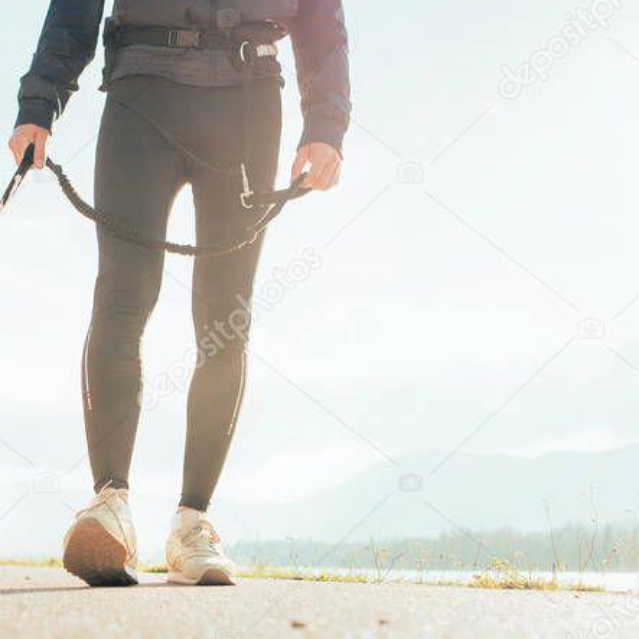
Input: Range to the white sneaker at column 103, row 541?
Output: 2.09 m.
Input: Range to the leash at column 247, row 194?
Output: 2.36 m.
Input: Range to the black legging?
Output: 2.27 m.
